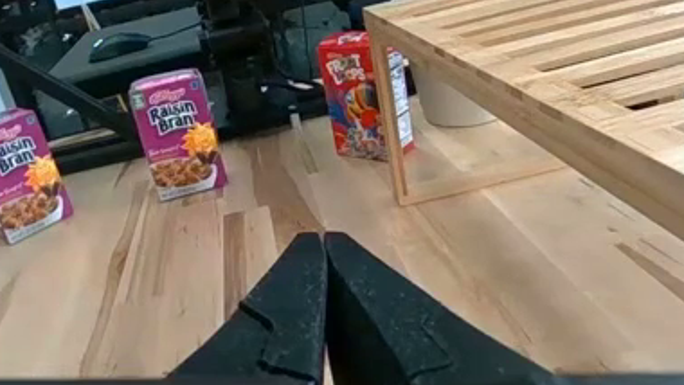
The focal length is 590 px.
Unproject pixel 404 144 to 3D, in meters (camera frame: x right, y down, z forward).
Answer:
(0.057, -0.046, 0.560)

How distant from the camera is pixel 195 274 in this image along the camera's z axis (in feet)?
1.532

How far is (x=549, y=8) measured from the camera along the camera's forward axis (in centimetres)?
33.9

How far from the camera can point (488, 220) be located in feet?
1.550

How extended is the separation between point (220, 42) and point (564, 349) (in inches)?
19.98

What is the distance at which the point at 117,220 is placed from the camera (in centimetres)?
58.7

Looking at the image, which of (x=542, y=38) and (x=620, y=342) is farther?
(x=620, y=342)

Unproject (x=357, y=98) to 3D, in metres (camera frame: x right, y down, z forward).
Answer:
(0.014, -0.094, 0.582)

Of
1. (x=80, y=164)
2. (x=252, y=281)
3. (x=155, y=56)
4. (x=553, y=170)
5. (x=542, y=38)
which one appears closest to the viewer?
(x=542, y=38)

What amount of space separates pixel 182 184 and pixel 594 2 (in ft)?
1.396

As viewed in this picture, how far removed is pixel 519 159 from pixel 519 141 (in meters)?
0.041

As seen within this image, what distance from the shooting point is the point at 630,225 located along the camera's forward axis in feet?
1.432

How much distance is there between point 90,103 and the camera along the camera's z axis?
0.746m

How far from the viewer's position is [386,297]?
3.12 inches

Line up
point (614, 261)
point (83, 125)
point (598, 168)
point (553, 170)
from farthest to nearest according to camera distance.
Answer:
point (83, 125)
point (553, 170)
point (614, 261)
point (598, 168)

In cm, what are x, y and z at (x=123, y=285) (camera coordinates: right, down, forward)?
(-18.1, 7.7, 47.0)

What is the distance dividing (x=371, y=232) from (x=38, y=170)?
0.359 m

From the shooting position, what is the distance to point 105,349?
15.51 inches

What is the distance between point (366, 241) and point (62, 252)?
0.299 meters

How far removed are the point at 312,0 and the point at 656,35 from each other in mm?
438

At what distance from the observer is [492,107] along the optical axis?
0.251 metres

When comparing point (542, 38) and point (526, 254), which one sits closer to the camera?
point (542, 38)

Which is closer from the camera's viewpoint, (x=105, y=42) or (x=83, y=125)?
(x=83, y=125)
